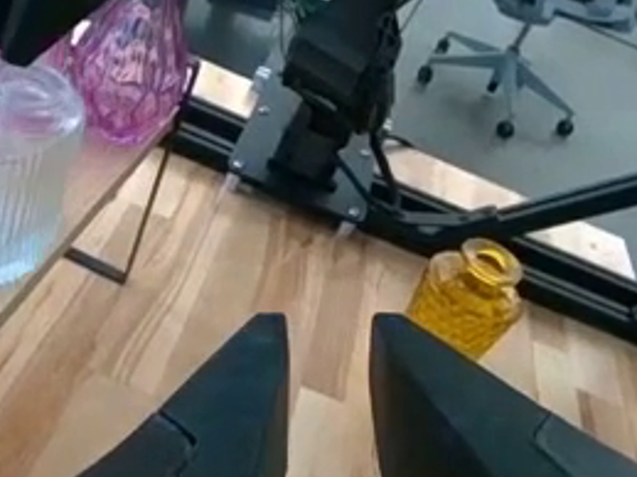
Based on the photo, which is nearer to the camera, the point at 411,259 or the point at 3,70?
the point at 3,70

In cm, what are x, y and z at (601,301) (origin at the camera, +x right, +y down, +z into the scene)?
(25.6, 5.7, 74.7)

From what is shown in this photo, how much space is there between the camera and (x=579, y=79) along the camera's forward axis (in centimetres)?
384.5

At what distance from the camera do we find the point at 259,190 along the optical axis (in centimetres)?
69.0

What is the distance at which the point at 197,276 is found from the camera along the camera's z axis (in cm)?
58.8

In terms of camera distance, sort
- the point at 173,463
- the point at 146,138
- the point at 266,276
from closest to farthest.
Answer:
the point at 173,463
the point at 146,138
the point at 266,276

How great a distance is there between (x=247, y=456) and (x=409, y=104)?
2987 mm

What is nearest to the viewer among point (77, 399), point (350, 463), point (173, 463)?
point (173, 463)

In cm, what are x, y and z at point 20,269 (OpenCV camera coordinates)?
(-12.3, 1.3, 32.2)

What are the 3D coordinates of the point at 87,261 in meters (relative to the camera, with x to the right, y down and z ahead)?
(-0.163, 0.016, 0.552)

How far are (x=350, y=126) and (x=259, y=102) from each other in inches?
5.58

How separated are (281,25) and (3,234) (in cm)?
251.0

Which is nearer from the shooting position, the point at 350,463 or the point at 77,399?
the point at 77,399

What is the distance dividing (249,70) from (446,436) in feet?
7.93

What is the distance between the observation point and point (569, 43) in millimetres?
4226

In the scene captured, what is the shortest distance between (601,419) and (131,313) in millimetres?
373

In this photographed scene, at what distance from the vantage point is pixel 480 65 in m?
3.40

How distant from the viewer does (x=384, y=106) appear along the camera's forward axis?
2.125ft

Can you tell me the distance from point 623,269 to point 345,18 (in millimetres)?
407

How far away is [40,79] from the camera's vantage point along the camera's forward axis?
11.82 inches

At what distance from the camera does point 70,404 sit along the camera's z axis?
462 millimetres

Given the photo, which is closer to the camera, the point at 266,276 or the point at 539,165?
the point at 266,276

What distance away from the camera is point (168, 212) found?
631 millimetres
